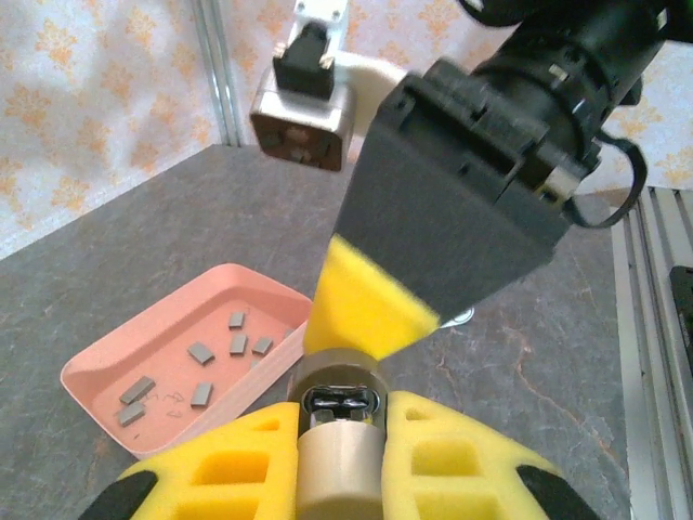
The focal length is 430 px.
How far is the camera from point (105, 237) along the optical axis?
57.7 centimetres

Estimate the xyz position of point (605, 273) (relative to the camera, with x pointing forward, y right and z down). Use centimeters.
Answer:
(46.3, 29.0, 1.4)

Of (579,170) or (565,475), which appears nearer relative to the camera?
(579,170)

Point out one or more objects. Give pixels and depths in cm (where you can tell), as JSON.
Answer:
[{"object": "staples", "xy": [238, 343], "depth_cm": 39.3}, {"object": "salmon-pink tray", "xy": [92, 401]}, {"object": "stapler", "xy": [338, 450], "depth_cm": 7.4}]

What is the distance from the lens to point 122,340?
14.51 inches

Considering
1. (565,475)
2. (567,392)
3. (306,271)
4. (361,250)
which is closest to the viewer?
(361,250)

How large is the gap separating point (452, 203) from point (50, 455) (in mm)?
364

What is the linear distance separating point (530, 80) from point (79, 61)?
0.646 meters

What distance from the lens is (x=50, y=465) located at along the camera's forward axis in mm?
313

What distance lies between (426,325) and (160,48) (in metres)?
0.771

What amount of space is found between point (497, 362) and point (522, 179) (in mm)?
269

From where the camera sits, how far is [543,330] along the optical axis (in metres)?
0.398

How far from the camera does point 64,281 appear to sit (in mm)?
499

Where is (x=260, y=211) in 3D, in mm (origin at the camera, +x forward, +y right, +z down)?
(614, -116, -71)

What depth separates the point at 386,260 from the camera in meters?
0.105

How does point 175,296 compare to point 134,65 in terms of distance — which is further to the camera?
point 134,65

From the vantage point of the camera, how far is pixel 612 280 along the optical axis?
17.79 inches

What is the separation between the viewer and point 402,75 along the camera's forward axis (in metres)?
0.161
